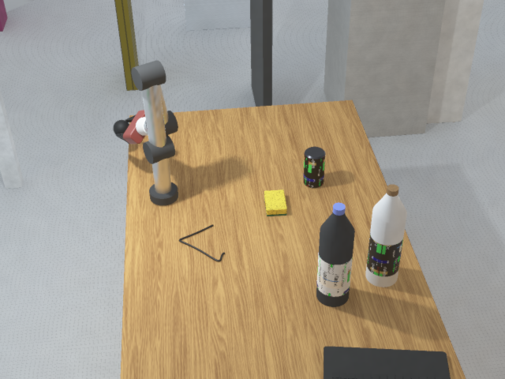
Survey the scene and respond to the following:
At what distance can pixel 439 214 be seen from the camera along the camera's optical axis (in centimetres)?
331.5

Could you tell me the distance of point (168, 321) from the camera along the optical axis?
1.970m

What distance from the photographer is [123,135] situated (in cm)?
238.2

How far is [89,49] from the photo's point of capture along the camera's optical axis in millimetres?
4575

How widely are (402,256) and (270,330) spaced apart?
0.470 m

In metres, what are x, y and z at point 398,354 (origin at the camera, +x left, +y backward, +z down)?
(-0.362, -1.859, 0.409)

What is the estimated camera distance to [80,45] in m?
4.617

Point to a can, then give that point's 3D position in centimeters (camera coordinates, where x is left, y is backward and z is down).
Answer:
(314, 166), at (-19.4, -234.8, -7.0)

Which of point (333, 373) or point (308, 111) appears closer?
point (333, 373)

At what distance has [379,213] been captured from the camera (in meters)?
1.925

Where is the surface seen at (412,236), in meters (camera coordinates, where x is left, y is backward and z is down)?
(-0.681, -3.203, 0.200)

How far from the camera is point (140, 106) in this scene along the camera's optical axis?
4.055 m

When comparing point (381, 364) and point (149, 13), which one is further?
point (149, 13)

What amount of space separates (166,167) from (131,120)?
0.922ft

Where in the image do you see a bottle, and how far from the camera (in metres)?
(386,239), 1.951 metres

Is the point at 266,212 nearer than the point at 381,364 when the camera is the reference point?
No

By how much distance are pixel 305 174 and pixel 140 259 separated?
1.956ft

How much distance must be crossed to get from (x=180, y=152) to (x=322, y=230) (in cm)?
83.7

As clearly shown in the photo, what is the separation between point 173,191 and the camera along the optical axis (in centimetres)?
234.5
